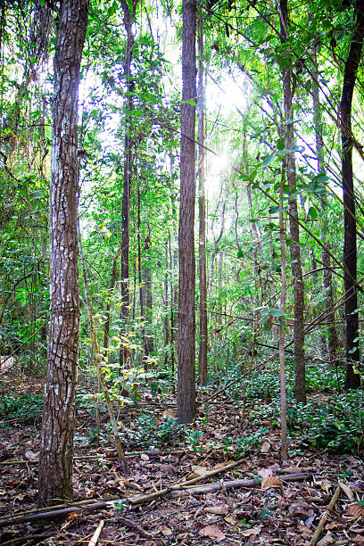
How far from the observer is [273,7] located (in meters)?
4.86

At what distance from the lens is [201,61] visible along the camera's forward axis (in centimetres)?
711

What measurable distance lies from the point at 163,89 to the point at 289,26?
3278 mm

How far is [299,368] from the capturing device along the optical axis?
4734 mm

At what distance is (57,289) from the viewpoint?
2.70m

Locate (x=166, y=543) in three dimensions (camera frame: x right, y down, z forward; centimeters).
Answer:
(-10, 178, 231)

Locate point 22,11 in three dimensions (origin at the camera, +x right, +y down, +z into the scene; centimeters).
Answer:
(-142, -234, 315)

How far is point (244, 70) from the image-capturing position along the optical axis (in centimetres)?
634

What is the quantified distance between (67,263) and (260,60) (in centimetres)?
525

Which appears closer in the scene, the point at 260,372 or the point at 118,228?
the point at 260,372

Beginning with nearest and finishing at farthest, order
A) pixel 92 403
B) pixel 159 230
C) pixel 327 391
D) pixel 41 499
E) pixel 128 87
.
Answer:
pixel 41 499 → pixel 92 403 → pixel 327 391 → pixel 128 87 → pixel 159 230

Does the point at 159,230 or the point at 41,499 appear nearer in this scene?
the point at 41,499

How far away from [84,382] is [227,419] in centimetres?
323

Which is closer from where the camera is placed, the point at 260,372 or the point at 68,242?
the point at 68,242

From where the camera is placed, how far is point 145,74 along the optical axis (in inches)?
247

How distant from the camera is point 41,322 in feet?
16.5

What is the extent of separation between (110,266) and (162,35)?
17.2 feet

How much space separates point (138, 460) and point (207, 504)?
1.13 metres

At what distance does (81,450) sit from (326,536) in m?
2.61

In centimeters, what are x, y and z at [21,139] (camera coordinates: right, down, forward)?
(-175, -146, 385)

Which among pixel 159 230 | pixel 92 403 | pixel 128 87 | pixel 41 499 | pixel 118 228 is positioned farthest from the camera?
pixel 159 230

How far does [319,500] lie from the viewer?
266cm

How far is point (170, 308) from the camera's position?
27.9ft
